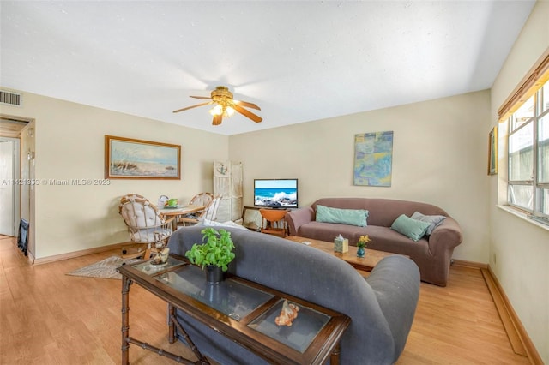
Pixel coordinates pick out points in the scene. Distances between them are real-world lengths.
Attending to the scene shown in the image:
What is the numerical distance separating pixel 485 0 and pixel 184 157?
4.95 meters

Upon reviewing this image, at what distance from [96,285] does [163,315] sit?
1.18 m

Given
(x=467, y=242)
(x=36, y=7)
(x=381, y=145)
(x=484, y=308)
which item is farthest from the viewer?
(x=381, y=145)

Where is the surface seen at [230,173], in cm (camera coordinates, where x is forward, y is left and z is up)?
(557, 110, 22)

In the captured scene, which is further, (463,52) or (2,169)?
(2,169)

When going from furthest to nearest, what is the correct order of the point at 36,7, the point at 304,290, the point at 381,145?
the point at 381,145, the point at 36,7, the point at 304,290

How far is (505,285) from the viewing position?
86.4 inches

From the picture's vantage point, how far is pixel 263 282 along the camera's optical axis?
116cm

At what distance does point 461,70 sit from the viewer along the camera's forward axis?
8.23 feet

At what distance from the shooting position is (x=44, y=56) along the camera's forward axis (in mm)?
2266

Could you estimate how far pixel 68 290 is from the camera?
2.46 metres

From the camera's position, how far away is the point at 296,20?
1.75 metres

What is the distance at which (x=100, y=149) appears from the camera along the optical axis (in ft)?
12.5

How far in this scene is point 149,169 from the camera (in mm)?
4383

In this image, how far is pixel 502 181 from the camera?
2.54 meters

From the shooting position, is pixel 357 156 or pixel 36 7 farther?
pixel 357 156

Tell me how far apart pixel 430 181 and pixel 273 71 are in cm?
283

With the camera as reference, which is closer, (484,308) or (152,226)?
(484,308)

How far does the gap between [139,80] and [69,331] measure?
264 cm

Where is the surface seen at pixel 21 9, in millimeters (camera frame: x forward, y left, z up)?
(1655, 1865, 1276)

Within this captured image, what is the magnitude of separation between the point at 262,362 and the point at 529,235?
2068 mm

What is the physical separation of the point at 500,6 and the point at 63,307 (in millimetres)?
4408

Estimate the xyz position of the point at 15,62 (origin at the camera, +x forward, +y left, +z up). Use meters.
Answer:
(2.36, 2.73, 1.27)
